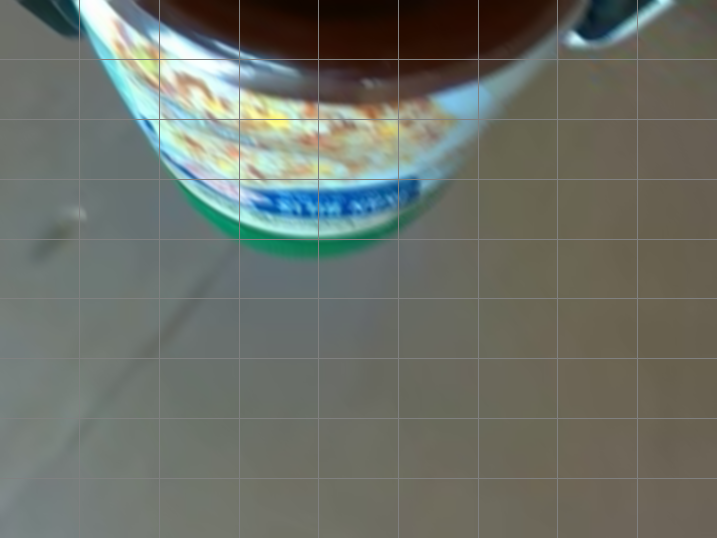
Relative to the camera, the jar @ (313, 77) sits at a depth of 7 cm.
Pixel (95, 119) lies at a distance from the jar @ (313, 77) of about 16 cm.
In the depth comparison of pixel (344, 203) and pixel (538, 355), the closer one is pixel (344, 203).
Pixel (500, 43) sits 7 cm from the camera.
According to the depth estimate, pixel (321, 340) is 23 cm from the camera.
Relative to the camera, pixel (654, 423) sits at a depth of 26 cm.
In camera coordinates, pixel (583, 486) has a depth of 25 cm.
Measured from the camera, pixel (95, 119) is 21 cm away.
